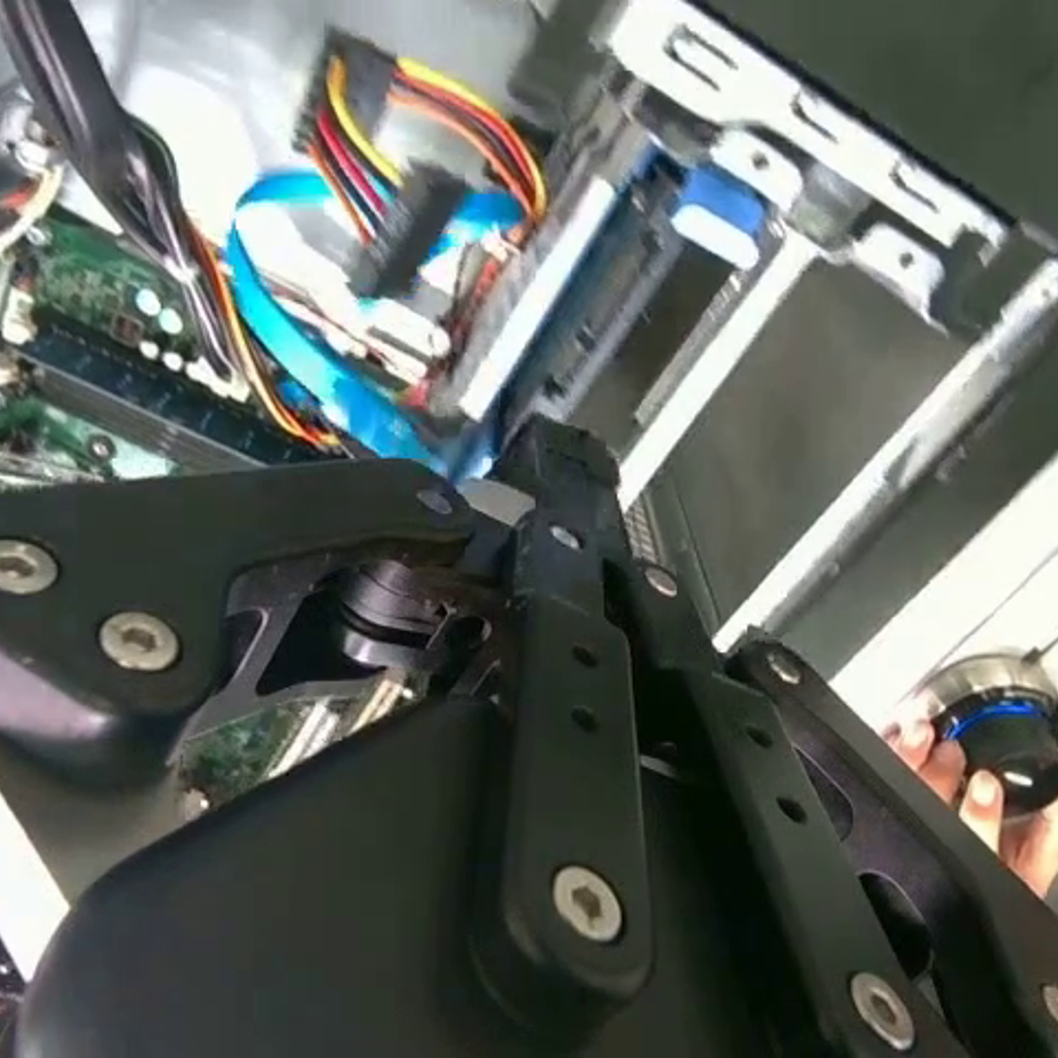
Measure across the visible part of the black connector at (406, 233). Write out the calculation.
True span ≈ 2.4 cm
Edge pixels: (370, 296), (443, 170)
Apparent span = sqrt((443 - 370)^2 + (296 - 170)^2) = 146 px
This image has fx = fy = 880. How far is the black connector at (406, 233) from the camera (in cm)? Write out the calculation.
Distance from the camera = focal length * true span / apparent span = 880 * 2.4 / 146 = 14.5 cm
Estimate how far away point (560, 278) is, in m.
0.18
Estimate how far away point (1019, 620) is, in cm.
42.1
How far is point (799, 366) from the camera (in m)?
0.28
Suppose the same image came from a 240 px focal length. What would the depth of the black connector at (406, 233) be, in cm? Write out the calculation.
Distance from the camera = focal length * true span / apparent span = 240 * 2.4 / 146 = 3.9 cm
